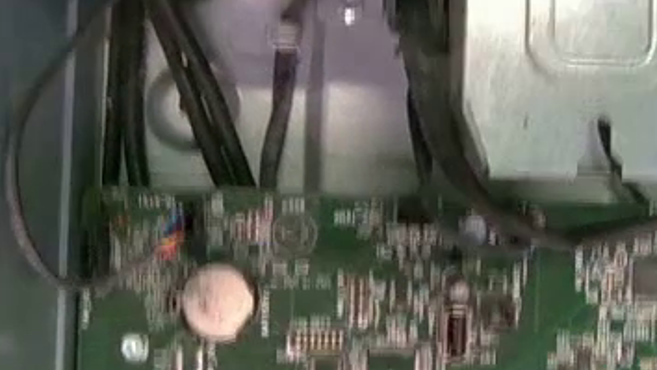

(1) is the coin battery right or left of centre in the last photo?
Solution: Left.
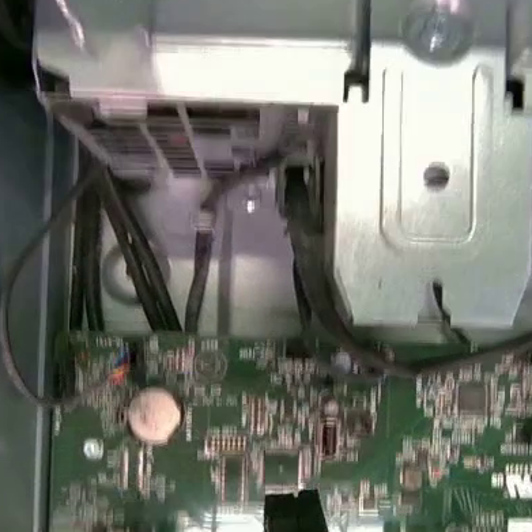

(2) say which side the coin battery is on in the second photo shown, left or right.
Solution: Left.
